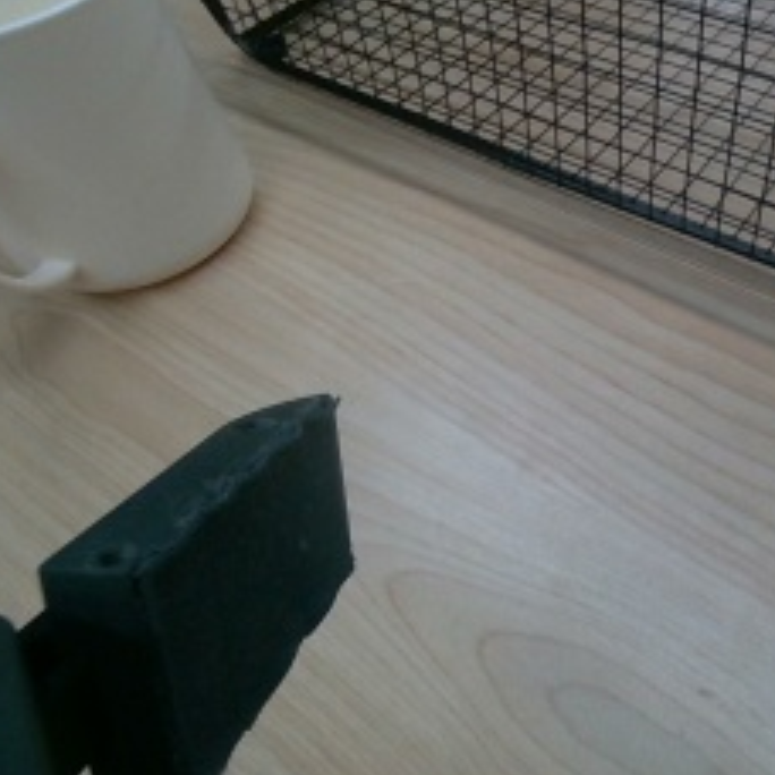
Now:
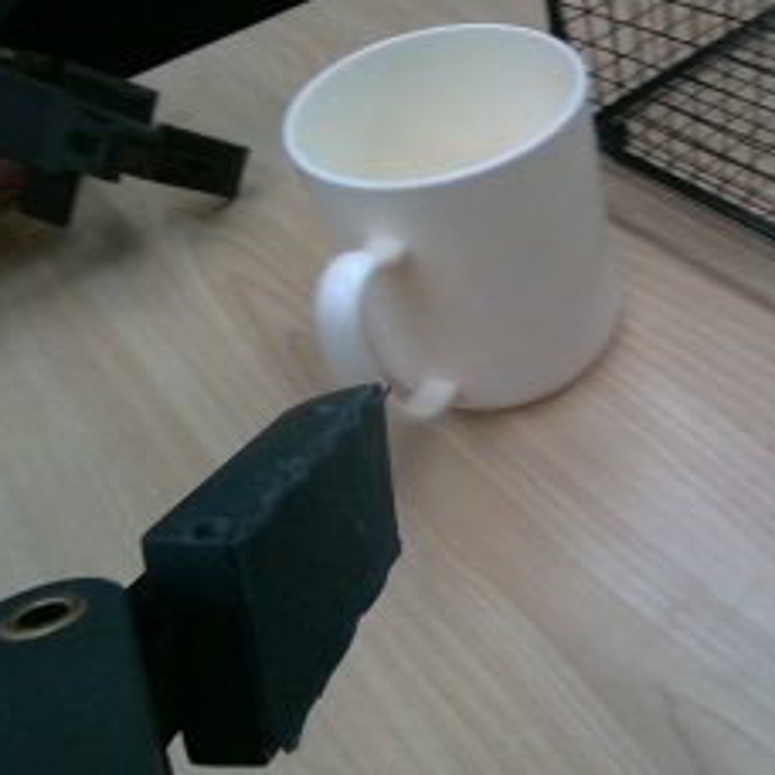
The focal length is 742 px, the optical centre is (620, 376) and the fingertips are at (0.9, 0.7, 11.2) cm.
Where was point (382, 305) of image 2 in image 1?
out of view
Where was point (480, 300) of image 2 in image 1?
[65, 170]
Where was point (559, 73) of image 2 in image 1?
out of view
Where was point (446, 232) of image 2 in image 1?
out of view
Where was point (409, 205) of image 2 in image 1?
out of view
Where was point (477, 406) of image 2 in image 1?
[109, 287]
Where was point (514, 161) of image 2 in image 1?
[55, 18]
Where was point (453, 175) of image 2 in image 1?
out of view
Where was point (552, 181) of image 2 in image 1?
[109, 41]
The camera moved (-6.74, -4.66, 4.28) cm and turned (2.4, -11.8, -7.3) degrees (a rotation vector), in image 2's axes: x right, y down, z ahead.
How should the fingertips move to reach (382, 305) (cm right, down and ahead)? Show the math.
Same point in image 1: out of view, so can't triangulate
Depth by eye ≈ 19.7 cm
Right of the camera = (x - centre x) · depth / focal length = (382 - 620) · 19.7 / 742 = -6.3 cm
Down from the camera = (y - centre y) · depth / focal length = (305 - 376) · 19.7 / 742 = -1.9 cm
Offset = (right, down, depth) - fingertips = (-6.3, -1.9, 19.7) - (0.9, 0.7, 11.2) = (-7.2, -2.6, 8.5) cm
Between the fingers? no
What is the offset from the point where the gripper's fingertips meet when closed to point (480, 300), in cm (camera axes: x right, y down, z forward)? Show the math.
Same point in image 1: (65, 170)
Lens distortion: small
Without the rotation = (65, 170) rotated by (-2.4, 11.8, 7.3) degrees = (302, 173)
Parallax in x = 302 - 480 = -178 px
Pixels from centre = 302 - 620 = -318 px
Depth = (focal length · move right - pixels from centre · move ahead) / parallax = (742 · (-6.74) - (-318) · 4.28) / (-178) = (-5001.08 - (-1361.04)) / (-178) = -3640.04 / (-178) = 20.4 cm
Right of the camera = (x - centre x) · depth / focal length = (480 - 620) · 20.4 / 742 = -3.8 cm
Down from the camera = (y - centre y) · depth / focal length = (300 - 376) · 20.4 / 742 = -2.1 cm
Offset = (right, down, depth) - fingertips = (-3.8, -2.1, 20.4) - (0.9, 0.7, 11.2) = (-4.7, -2.8, 9.2) cm
Between the fingers? no
